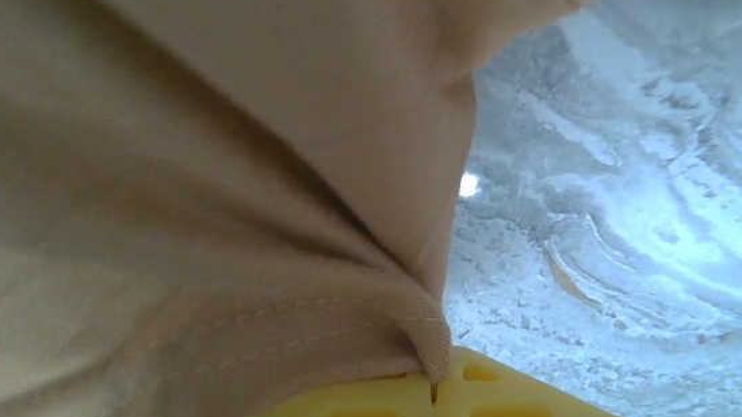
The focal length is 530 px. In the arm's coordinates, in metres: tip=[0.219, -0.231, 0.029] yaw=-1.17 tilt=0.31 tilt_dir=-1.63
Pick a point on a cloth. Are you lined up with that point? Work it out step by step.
Cloth: pixel (234, 42)
Spot straight below the gripper: (411, 320)
Offset right in the image ~ -0.022 m
Offset up in the image ~ 0.059 m
Image right, in the arm's axes = (cos(yaw), sin(yaw)) = (cos(-1.17), sin(-1.17)) = (0.390, -0.921)
Image up, in the arm's axes = (-sin(yaw), cos(yaw)) = (0.921, 0.390)
Move = offset right * image right + offset up * image up = -0.022 * (0.390, -0.921) + 0.059 * (0.921, 0.390) = (0.046, 0.043) m
New position = tip + move = (0.219, -0.231) + (0.046, 0.043) = (0.265, -0.188) m
Length of the move = sqrt(0.046**2 + 0.043**2) = 0.063 m
Lined up (within 0.02 m)? 0.063 >= 0.02, so no
